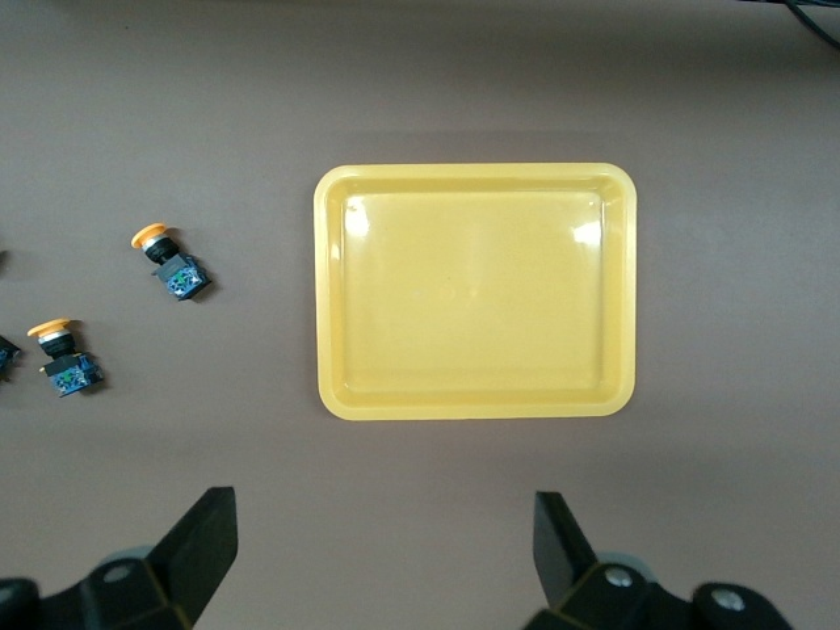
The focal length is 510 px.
Along the gripper's own axes, the yellow tray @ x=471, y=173 is offset from the fingertips by 6.5 centimeters right, 16.5 centimeters up and 38.2 centimeters forward.
